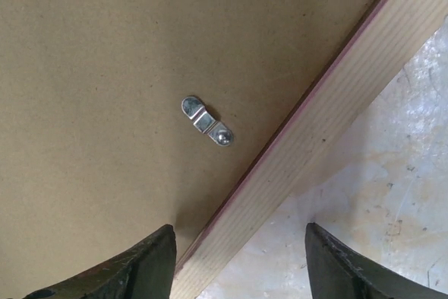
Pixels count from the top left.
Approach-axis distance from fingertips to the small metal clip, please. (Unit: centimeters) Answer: Approximately 2.0 cm
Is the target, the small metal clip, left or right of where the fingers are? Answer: Left
